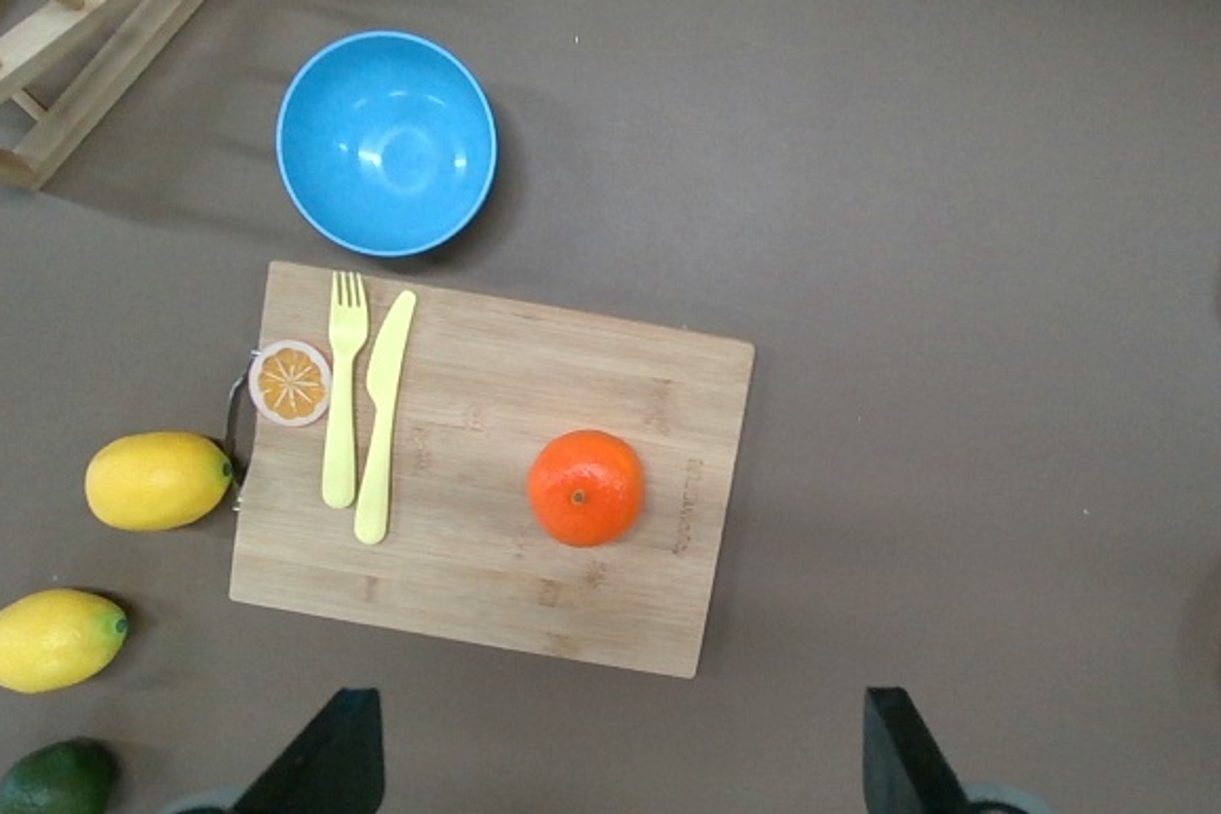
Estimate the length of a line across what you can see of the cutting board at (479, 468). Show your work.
True span ≈ 32.6 cm
Edge pixels: (255, 429), (726, 512)
Span in pixels = √((726 − 255)² + (512 − 429)²) = 478 px
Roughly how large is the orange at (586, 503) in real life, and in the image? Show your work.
True span ≈ 7.2 cm
Edge pixels: (586, 431), (586, 545)
Span in pixels = 545 − 431 = 114 px
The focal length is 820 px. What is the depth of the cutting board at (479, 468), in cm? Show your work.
Distance from the camera = focal length × true span ÷ span in pixels = 820 × 32.6 ÷ 478 = 55.9 cm
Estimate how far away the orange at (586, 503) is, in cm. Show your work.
Distance from the camera = focal length × true span ÷ span in pixels = 820 × 7.2 ÷ 114 = 51.8 cm
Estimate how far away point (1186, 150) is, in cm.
55.0
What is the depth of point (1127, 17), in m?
0.542
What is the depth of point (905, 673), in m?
0.580
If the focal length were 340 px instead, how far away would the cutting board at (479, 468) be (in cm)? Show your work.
Distance from the camera = focal length × true span ÷ span in pixels = 340 × 32.6 ÷ 478 = 23.2 cm
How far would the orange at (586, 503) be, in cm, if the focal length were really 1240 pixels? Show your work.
Distance from the camera = focal length × true span ÷ span in pixels = 1240 × 7.2 ÷ 114 = 78.3 cm
